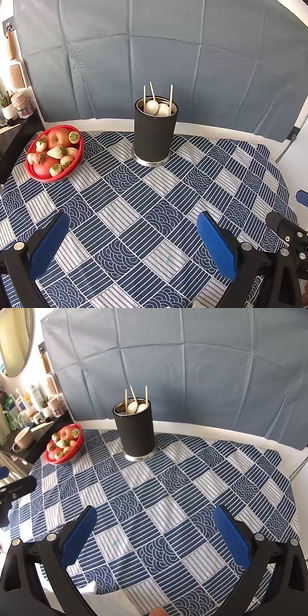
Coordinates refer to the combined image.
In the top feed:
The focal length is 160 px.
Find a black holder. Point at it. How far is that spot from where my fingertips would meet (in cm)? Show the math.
Where the fingertips would meet: at (131, 209), depth ~ 13.1 cm
Black holder: at (155, 131), depth ~ 35.7 cm
Ahead = object depth - fingertip depth = 35.7 - 13.1 = 22.6 cm
Right of the fingertips ~ 5.5 cm
Down from the fingertips ~ -11.8 cm
Straight-line distance = sqrt(ahead**2 + right**2 + down**2) = sqrt(22.6**2 + 5.5**2 + (-11.8)**2) = 26.1 cm
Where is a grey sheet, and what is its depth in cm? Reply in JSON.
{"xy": [171, 51], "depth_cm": 35.6}
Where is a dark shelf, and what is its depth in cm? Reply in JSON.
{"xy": [1, 152], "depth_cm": 39.8}
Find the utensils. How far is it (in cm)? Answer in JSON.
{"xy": [162, 110], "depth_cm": 38.5}
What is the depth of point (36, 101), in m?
0.510
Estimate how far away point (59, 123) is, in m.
0.597
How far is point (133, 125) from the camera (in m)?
0.563
